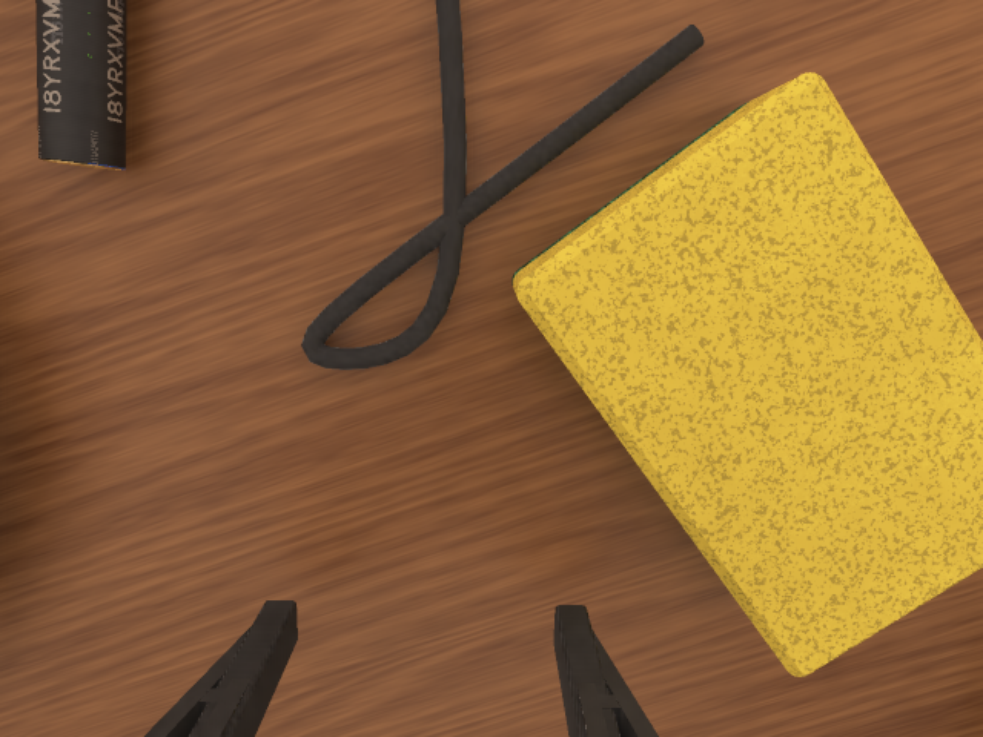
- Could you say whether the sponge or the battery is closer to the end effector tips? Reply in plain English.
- Closer one's the sponge.
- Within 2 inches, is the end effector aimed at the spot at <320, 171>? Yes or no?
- no
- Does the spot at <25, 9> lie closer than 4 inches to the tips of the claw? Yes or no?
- no
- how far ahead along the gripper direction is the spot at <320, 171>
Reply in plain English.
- Estimated 0.6 inches.
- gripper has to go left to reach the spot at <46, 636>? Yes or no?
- yes
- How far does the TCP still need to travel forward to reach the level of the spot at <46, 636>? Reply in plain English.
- Approximately 0.6 inches.
